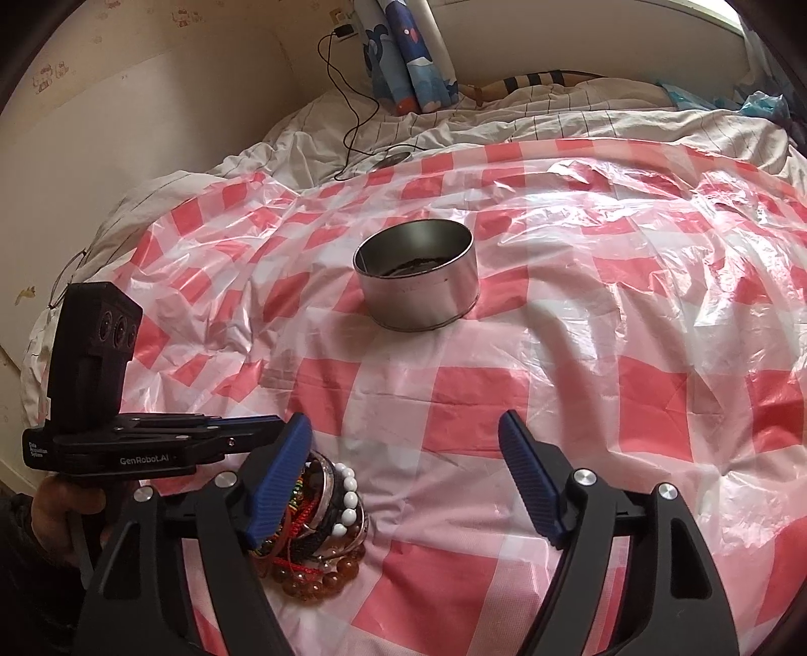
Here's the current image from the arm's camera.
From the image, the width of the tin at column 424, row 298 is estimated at 91 millimetres.
